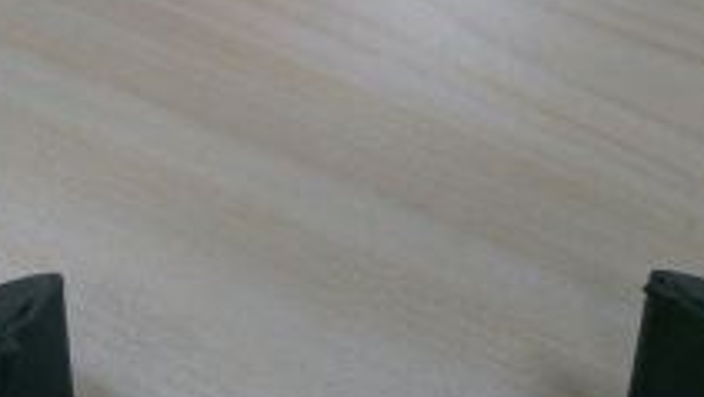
Q1. Compute the depth of pixel (x=225, y=48) in camera coordinates.
A1. I'd estimate 5.5 inches.

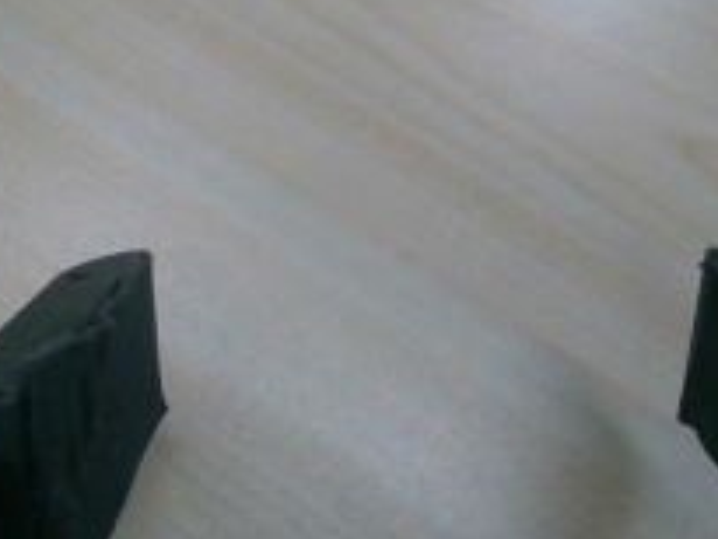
Q2. Compute the depth of pixel (x=702, y=50) in camera coordinates.
A2. I'd estimate 6.0 inches.

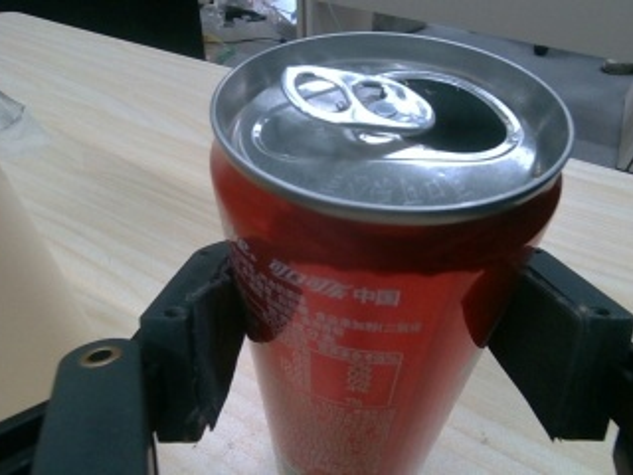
Q3. Compute the depth of pixel (x=159, y=248) in camera coordinates.
A3. I'd estimate 9.7 inches.

